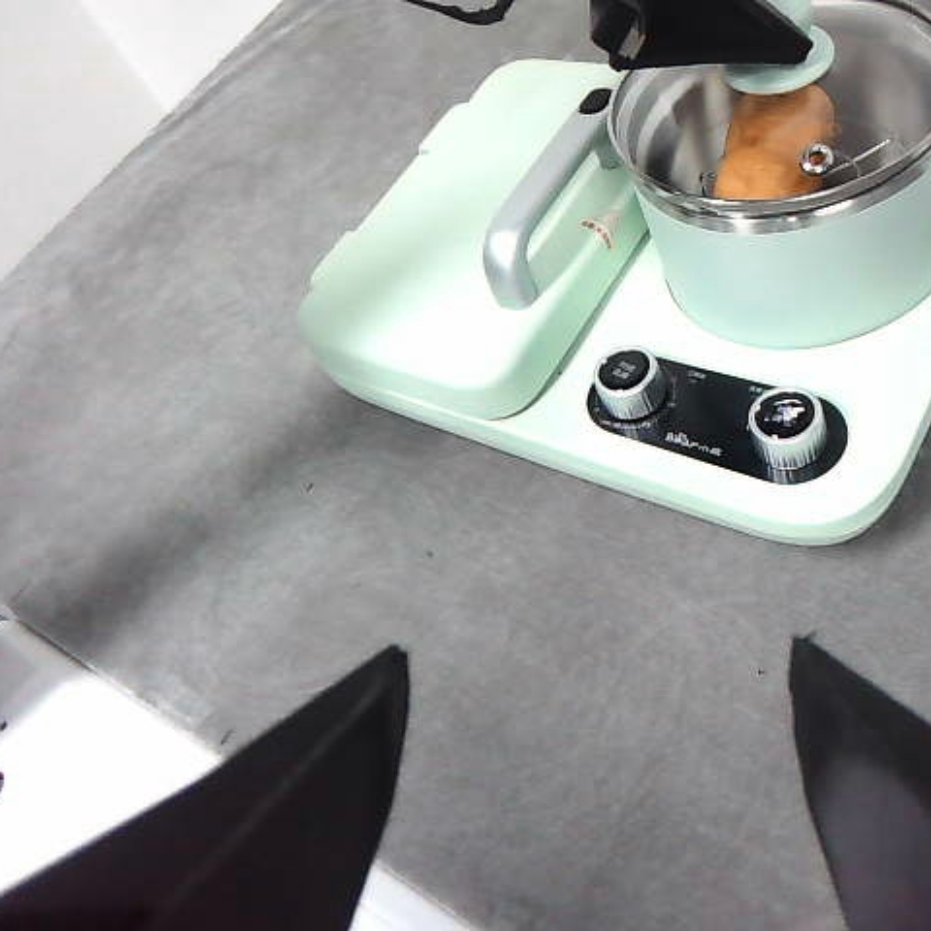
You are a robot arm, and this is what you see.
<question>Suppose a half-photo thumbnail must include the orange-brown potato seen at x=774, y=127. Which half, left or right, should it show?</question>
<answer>right</answer>
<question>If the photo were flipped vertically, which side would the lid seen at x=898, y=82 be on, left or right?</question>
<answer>right</answer>
